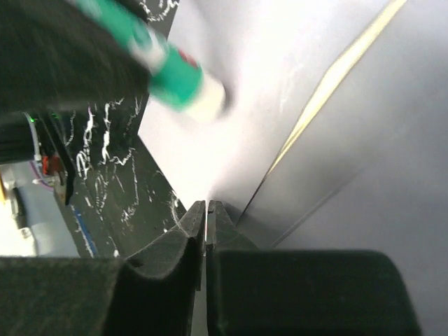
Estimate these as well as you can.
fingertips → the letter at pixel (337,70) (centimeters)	9
